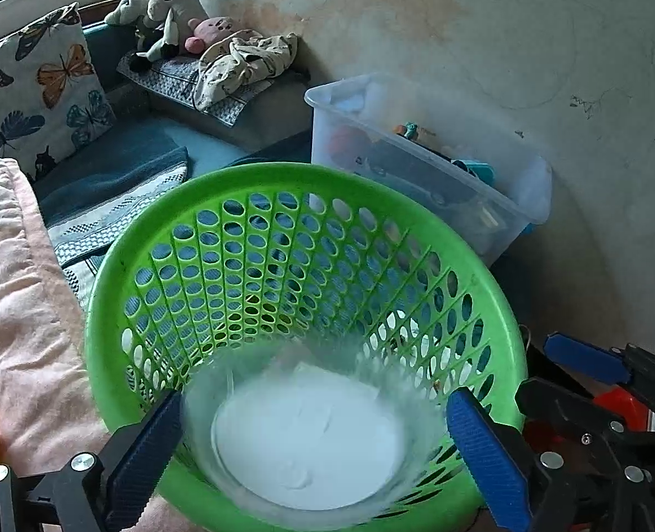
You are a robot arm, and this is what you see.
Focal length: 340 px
Operator: For my depth test, please say which of pixel (177, 209) and pixel (400, 38) is the farther object.
Robot: pixel (400, 38)
Operator: Where along the depth axis is pixel (478, 100), counting from the camera? In meters, please. Just the number.
Robot: 0.639
Operator: What's the camera depth reading for pixel (454, 407)? In meters, please. Just the number.
Robot: 0.102
Operator: Tell me the distance from the viewpoint to pixel (447, 373). In meters, please. Just the number.
Robot: 0.255
